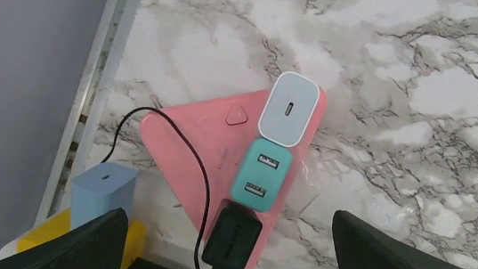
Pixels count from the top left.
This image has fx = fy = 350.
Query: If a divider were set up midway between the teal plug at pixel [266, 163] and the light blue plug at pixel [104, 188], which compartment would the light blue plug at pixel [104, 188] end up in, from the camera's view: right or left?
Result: Left.
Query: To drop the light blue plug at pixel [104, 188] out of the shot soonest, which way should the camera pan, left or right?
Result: Right.
